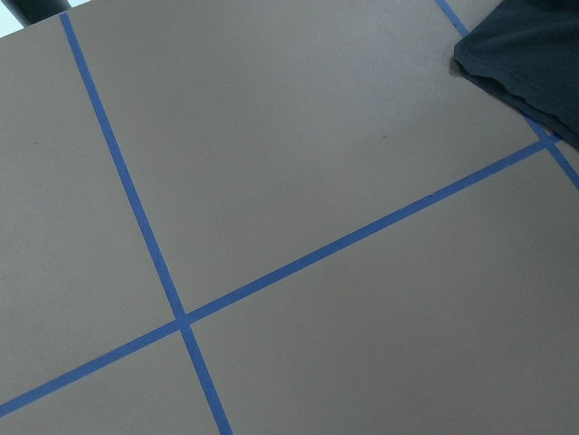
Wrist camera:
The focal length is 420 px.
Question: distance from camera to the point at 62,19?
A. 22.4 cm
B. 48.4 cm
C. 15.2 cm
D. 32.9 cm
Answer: B

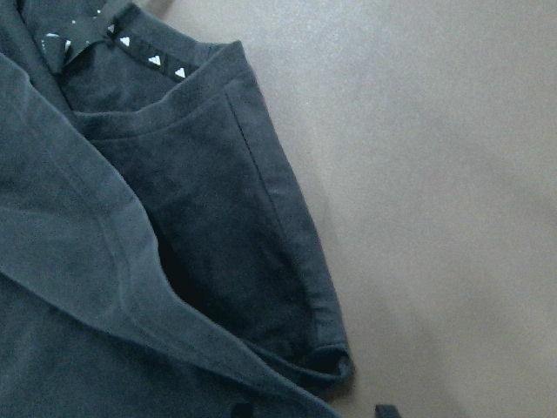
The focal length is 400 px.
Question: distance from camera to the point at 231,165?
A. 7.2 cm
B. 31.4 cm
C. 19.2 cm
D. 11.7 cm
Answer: C

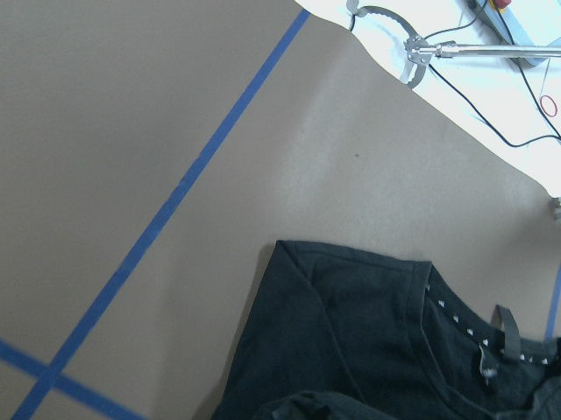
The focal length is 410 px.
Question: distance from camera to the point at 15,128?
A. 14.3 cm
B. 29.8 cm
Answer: B

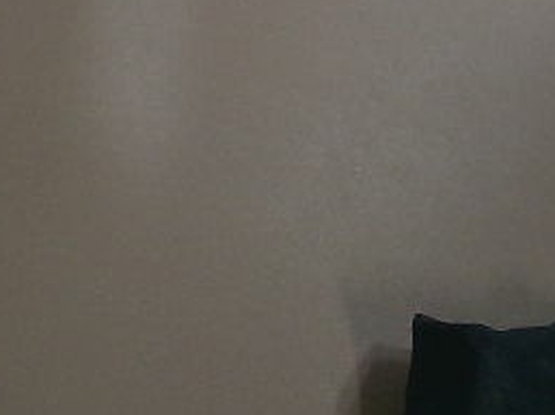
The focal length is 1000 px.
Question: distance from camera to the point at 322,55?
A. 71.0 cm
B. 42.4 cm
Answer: B

